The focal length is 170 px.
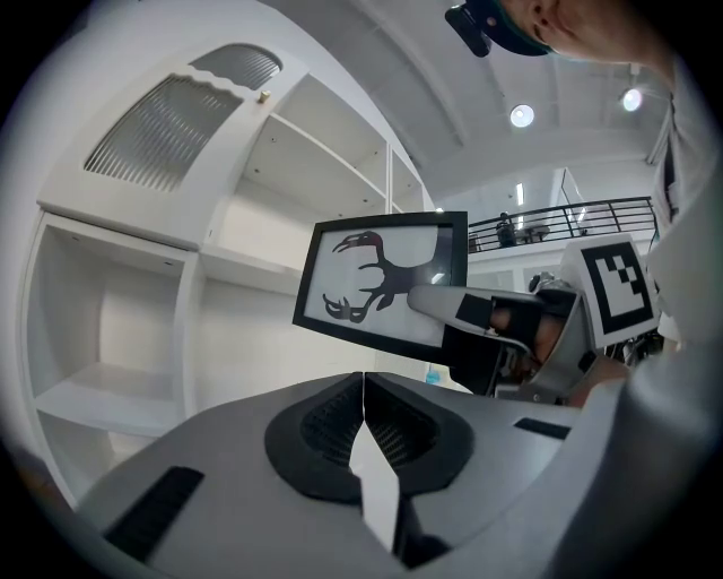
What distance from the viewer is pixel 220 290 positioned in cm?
36.1

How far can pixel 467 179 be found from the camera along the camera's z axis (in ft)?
13.32

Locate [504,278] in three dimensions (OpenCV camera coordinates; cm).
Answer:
(323.0, -22.7, 323.9)

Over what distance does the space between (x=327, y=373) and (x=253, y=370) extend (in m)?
0.26

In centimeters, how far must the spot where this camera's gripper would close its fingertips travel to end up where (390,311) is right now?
7.0

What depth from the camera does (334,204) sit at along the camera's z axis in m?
0.54

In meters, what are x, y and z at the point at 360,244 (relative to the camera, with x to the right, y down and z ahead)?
(-0.003, -0.055, 0.208)

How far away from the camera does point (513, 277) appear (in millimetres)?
2989

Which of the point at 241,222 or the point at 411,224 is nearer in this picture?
the point at 411,224

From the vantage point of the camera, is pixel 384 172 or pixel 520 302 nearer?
pixel 520 302

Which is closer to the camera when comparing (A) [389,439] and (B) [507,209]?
(A) [389,439]

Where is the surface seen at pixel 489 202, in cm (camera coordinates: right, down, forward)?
(390.2, -264.3, 421.1)

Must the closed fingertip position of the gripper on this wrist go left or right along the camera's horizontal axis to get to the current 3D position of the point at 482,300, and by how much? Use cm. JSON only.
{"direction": "right", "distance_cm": 7.4}

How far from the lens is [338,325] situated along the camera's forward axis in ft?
0.64

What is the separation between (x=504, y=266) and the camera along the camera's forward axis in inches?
120.86

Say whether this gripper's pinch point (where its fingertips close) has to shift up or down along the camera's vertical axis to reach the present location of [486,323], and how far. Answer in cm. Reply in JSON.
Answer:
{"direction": "up", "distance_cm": 3.0}

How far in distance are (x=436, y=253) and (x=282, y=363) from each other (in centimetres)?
51.0

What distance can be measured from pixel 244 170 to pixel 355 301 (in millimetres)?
516

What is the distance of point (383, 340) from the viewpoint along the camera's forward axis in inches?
6.54

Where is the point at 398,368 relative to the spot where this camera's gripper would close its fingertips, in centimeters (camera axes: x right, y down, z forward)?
(14.4, 29.1, 58.0)

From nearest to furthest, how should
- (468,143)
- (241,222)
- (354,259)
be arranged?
(354,259)
(241,222)
(468,143)

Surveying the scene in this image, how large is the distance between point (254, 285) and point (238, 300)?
64mm

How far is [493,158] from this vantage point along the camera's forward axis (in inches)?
130.37

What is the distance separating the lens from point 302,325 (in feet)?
0.72

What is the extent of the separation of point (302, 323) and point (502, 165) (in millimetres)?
6148

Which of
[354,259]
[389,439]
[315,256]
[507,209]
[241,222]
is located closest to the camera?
[389,439]

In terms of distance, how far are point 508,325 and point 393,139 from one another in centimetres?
177.6
